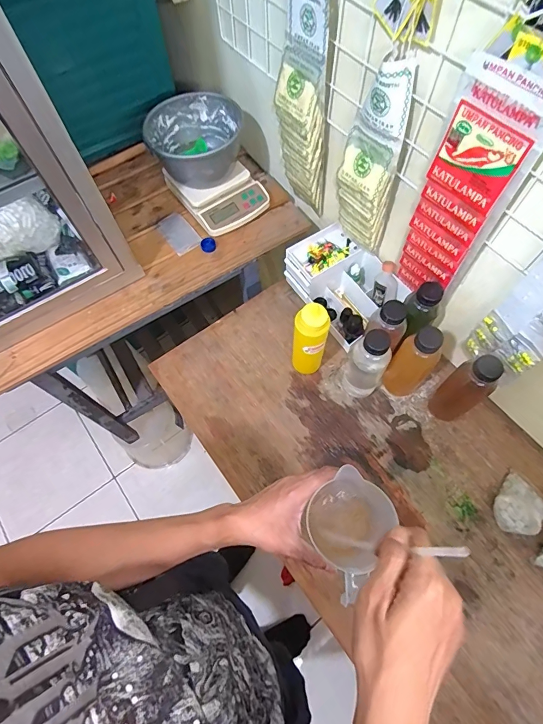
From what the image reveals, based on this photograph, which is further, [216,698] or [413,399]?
[413,399]

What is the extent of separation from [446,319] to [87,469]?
1303mm

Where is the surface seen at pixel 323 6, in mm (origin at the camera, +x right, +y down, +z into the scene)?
(69, -478, 526)

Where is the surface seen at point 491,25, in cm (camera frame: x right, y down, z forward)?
(23.1, -35.4, 41.1)

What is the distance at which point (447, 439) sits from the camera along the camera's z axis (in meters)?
0.735

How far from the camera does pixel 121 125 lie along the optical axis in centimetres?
92.2

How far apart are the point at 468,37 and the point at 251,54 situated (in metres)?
0.453

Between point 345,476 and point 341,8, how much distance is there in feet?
2.056

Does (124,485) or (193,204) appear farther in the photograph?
(124,485)

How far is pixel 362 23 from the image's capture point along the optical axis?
55.9 cm

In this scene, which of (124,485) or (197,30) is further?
(124,485)

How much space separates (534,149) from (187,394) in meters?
0.649

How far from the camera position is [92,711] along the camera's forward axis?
23.6 centimetres

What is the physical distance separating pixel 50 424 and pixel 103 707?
1.463 m

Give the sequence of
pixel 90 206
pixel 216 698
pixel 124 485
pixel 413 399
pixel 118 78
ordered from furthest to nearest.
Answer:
pixel 124 485 → pixel 118 78 → pixel 413 399 → pixel 90 206 → pixel 216 698

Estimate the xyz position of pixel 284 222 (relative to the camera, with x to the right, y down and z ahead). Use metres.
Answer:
(0.028, -0.301, 0.846)

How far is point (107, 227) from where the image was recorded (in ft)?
2.259

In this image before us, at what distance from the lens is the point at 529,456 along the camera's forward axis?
720 millimetres

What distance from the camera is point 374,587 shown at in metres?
0.297

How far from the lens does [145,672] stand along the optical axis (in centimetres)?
27.0

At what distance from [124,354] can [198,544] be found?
942 millimetres

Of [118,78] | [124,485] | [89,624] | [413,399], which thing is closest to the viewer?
[89,624]

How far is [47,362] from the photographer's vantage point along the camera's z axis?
73.4 cm
